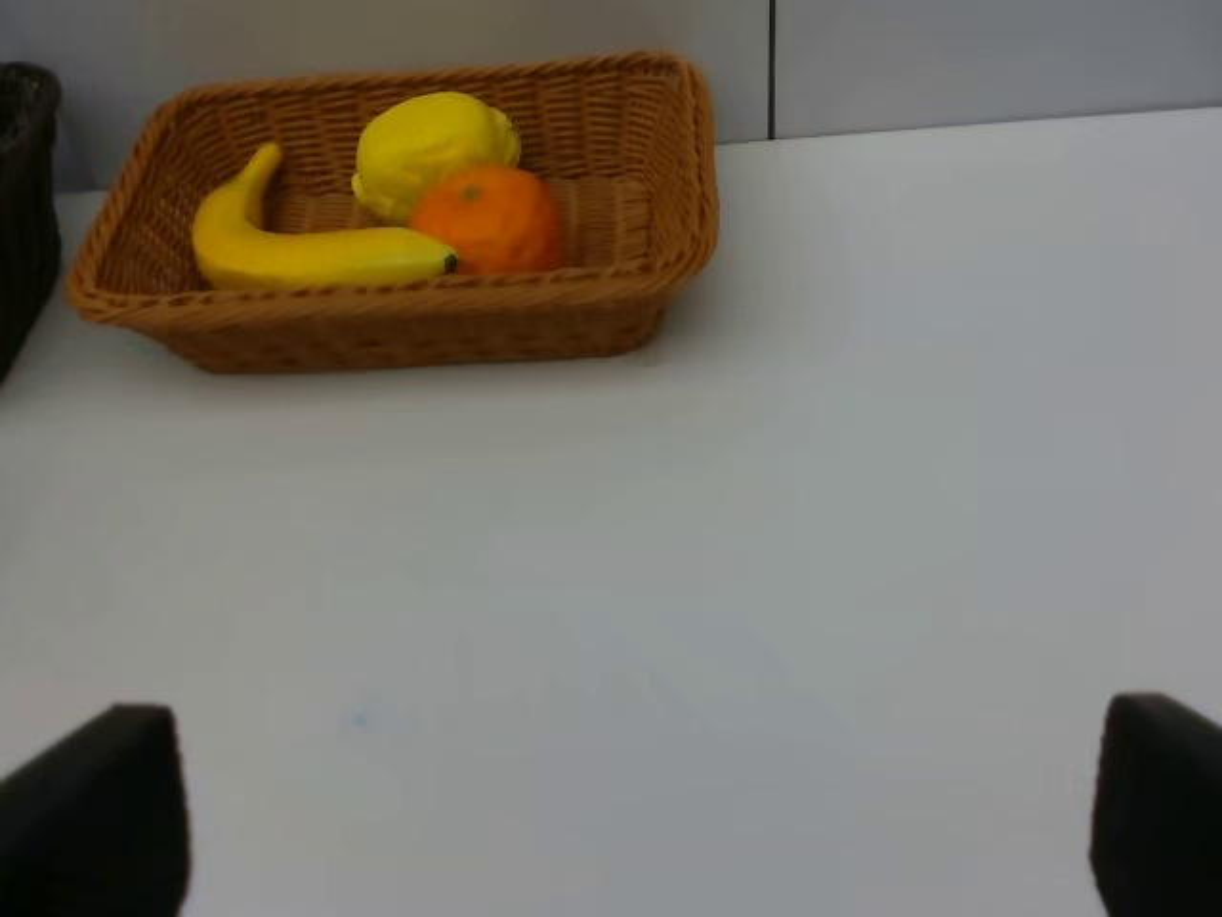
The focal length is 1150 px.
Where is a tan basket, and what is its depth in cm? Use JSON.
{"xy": [478, 327], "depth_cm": 53.1}
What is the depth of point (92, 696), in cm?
46.0
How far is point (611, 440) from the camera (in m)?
0.525
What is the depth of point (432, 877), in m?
0.394
